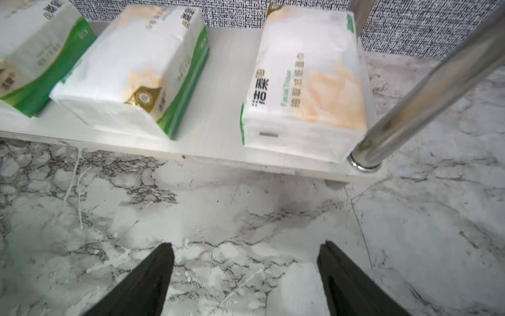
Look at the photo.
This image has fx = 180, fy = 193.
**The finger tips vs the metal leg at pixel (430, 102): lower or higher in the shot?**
In the shot, the finger tips appear lower than the metal leg at pixel (430, 102).

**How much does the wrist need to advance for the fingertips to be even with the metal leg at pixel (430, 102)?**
Roughly 3.3 cm.

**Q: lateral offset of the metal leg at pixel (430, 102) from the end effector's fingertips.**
Something like 9.7 cm to the right.

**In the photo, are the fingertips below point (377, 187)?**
Yes.

